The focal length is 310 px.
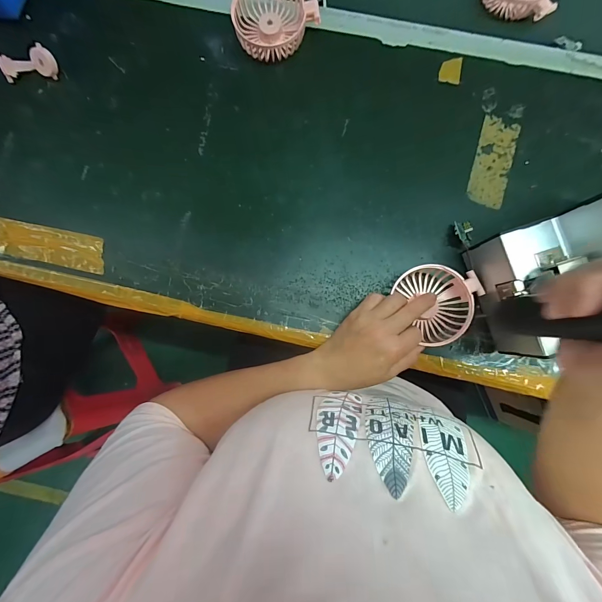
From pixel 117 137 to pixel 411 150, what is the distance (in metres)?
0.372

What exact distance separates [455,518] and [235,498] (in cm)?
15.4

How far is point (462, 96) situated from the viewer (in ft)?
1.296

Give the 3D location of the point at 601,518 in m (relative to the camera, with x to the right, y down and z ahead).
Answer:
(0.250, 0.181, 0.255)

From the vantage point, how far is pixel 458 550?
0.197 metres

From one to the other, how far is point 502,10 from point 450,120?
0.186m

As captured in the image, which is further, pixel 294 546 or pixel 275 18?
pixel 275 18

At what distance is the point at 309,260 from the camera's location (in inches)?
15.13

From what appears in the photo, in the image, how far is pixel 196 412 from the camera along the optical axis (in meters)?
0.332

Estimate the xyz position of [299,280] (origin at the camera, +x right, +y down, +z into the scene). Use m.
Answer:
(-0.001, -0.025, 0.382)

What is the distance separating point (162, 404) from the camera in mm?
334

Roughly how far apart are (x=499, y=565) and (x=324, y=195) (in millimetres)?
368

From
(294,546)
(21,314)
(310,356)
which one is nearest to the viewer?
(294,546)

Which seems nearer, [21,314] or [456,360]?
[456,360]

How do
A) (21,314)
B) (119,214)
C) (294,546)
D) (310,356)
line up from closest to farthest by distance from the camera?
1. (294,546)
2. (310,356)
3. (119,214)
4. (21,314)

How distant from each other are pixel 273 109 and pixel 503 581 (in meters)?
0.484

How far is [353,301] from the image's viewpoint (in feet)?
1.244

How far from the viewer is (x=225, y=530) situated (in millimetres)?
195

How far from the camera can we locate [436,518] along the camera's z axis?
0.703 ft

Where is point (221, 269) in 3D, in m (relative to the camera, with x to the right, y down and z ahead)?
(-0.098, -0.038, 0.385)

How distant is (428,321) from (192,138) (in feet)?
1.213

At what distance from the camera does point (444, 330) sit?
36.5 centimetres

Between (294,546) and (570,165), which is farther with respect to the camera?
(570,165)
